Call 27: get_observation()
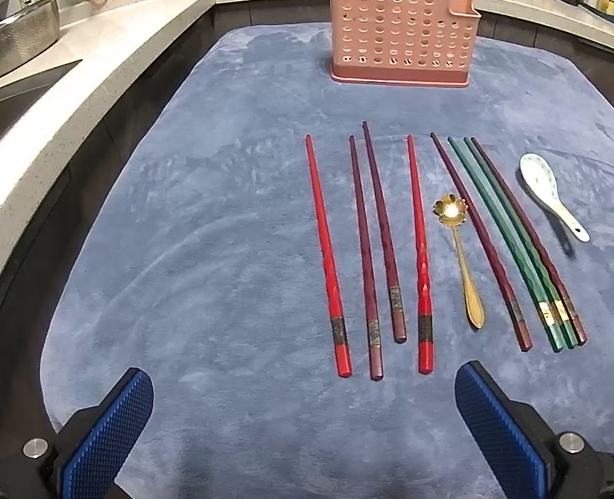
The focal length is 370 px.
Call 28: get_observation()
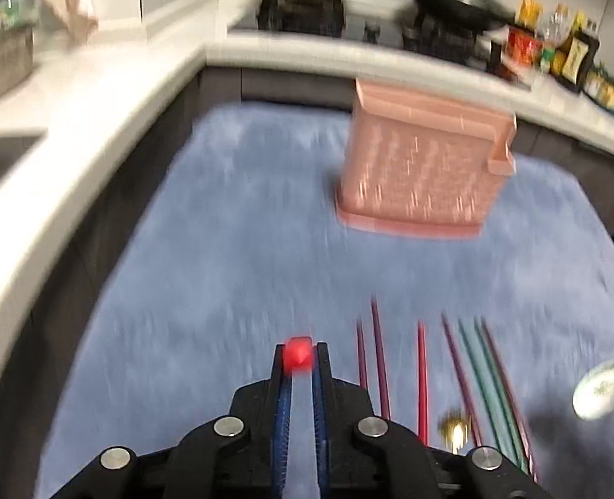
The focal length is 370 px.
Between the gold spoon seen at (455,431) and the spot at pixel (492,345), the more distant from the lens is the spot at pixel (492,345).
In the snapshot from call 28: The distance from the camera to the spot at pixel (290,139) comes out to 51.7 cm.
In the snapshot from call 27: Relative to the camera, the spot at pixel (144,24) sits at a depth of 53.1 cm.
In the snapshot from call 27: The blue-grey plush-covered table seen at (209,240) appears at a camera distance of 29.0 cm.
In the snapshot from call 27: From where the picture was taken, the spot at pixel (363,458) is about 18.8 cm away.
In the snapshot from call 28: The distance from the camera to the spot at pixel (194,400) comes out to 26.3 cm.
